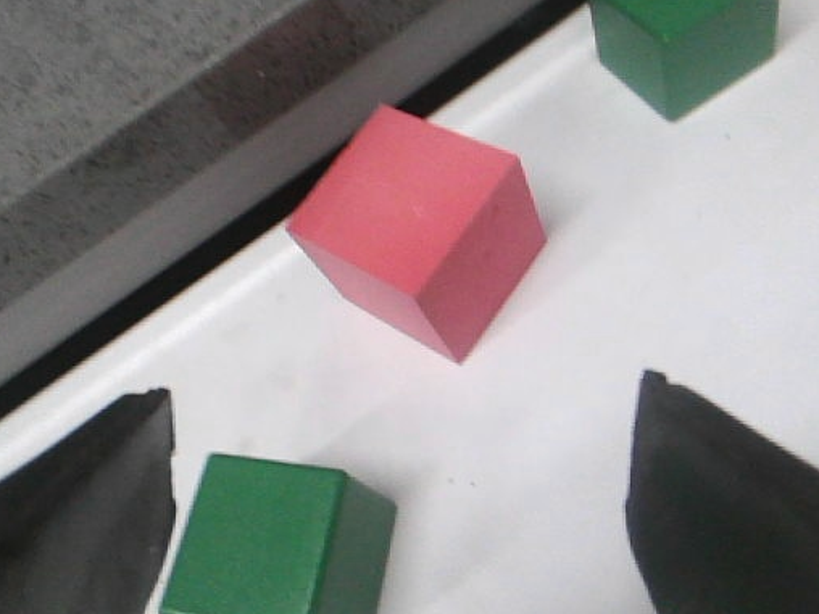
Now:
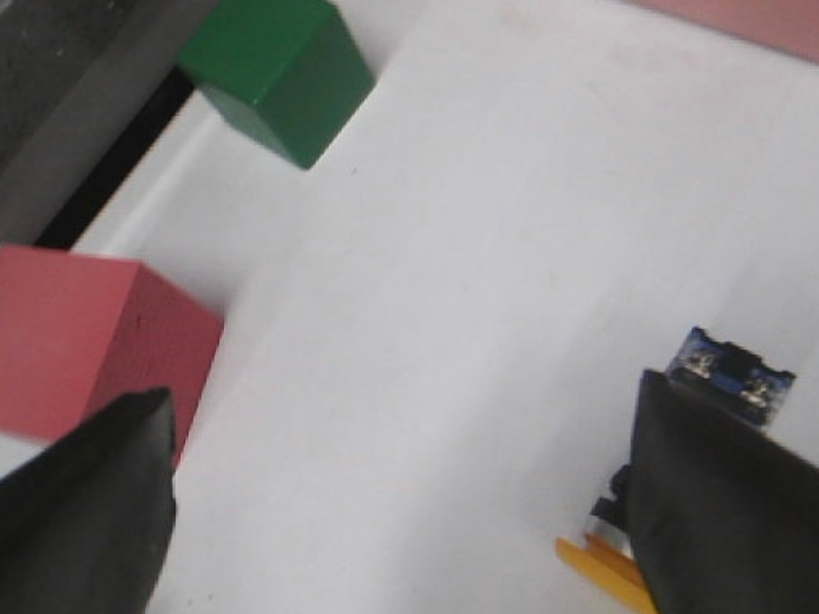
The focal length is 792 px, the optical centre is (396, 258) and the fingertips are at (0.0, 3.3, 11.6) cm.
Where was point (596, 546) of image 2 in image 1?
out of view
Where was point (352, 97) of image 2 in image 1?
[747, 63]
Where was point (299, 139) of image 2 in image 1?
[680, 90]
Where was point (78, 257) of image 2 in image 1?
[456, 135]
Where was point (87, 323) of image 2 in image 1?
[454, 196]
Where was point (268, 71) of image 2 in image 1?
[688, 11]
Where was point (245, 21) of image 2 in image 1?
out of view
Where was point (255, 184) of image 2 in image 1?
[609, 122]
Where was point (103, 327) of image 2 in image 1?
[469, 205]
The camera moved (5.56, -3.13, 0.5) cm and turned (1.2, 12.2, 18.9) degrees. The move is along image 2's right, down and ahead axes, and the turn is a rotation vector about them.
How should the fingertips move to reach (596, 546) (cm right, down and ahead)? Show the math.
In image 1: out of view, so can't triangulate
Depth by eye ≈ 21.5 cm
Right of the camera = (x − centre x) × depth ÷ focal length = (596 − 396) × 21.5 ÷ 792 = 5.4 cm
Down from the camera = (y − centre y) × depth ÷ focal length = (546 − 258) × 21.5 ÷ 792 = 7.8 cm
Offset = (right, down, depth) − fingertips = (5.4, 7.8, 21.5) − (0.0, 3.3, 11.6) = (5.4, 4.5, 9.9) cm
If I closed now, would that point be between the fingertips? no
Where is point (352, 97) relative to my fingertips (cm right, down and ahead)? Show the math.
In image 1: (747, 63)
Lens distortion: small
With the camera's turn undone = (747, 63) rotated by (-1.2, -12.2, -18.9) degrees = (489, 21)
Shift in x = 489 − 352 = 137 px
Pixels from centre = 489 − 396 = 93 px
Depth = (focal length × move right − pixels from centre × move ahead) ÷ shift = (792 × 5.56 − 93 × 0.5) ÷ 137 = (4403.52 − 46.5) ÷ 137 = 4357.02 ÷ 137 = 31.8 cm
Right of the camera = (x − centre x) × depth ÷ focal length = (352 − 396) × 31.8 ÷ 792 = -1.8 cm
Down from the camera = (y − centre y) × depth ÷ focal length = (97 − 258) × 31.8 ÷ 792 = -6.5 cm
Offset = (right, down, depth) − fingertips = (-1.8, -6.5, 31.8) − (0.0, 3.3, 11.6) = (-1.8, -9.8, 20.2) cm
If I closed now, would that point be between the fingertips? no
